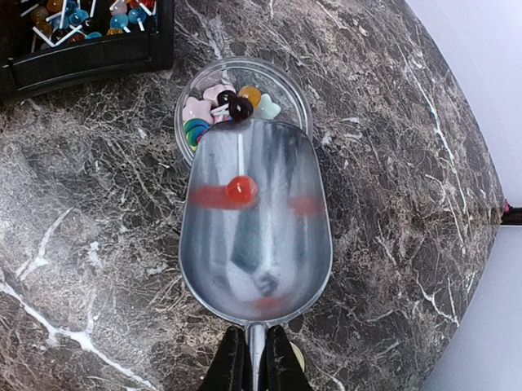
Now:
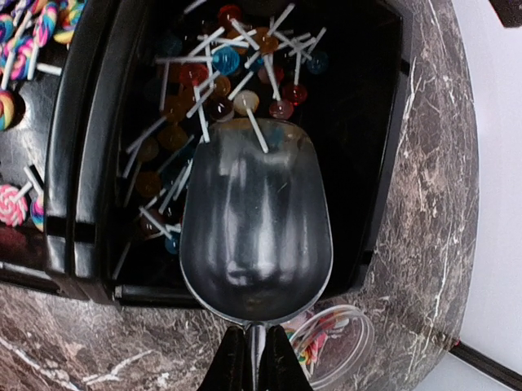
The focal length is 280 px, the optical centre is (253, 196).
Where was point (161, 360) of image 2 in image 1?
[84, 221]
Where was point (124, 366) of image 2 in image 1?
[48, 240]
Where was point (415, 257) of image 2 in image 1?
[365, 75]
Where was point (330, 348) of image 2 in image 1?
hidden
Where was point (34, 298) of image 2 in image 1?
out of view
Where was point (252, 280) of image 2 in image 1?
moved
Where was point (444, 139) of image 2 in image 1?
out of view
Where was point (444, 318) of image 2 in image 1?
[465, 163]
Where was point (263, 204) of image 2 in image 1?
moved
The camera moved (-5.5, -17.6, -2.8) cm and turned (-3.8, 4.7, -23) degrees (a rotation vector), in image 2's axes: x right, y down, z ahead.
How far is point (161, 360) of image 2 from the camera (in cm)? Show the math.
Match in image 1: (84, 221)
Lens distortion: too large to triangulate
Estimated depth ≈ 19.0 cm
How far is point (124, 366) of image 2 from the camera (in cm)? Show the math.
Match in image 1: (48, 240)
Lens distortion: too large to triangulate
Estimated depth ≈ 17.8 cm
